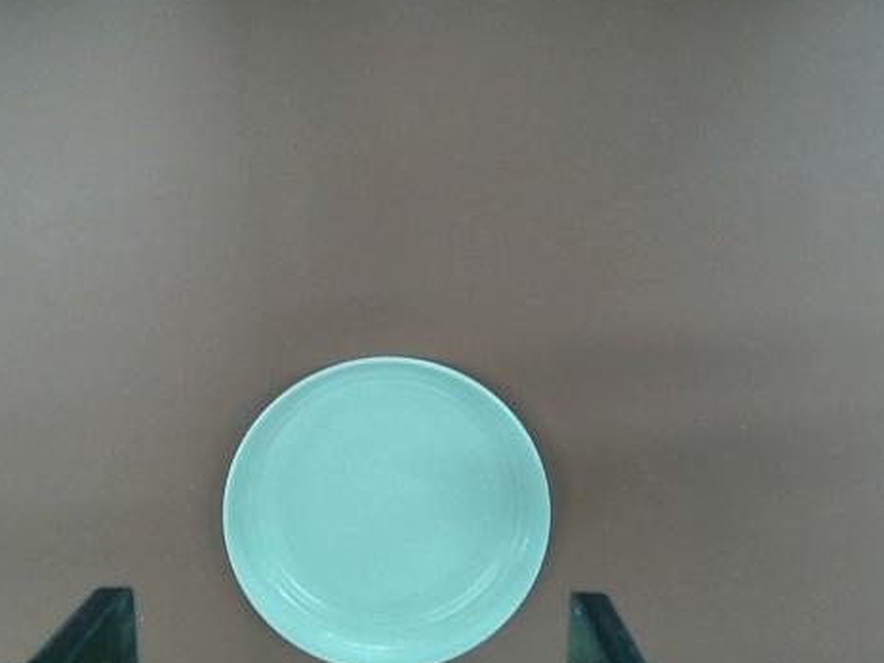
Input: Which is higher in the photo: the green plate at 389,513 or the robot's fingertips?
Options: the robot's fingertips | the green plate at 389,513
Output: the green plate at 389,513
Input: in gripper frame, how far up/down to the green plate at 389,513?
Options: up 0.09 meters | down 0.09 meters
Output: down 0.09 meters
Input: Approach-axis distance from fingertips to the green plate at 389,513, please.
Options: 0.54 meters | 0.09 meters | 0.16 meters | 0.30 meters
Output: 0.30 meters
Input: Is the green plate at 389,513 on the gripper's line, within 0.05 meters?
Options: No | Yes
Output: No
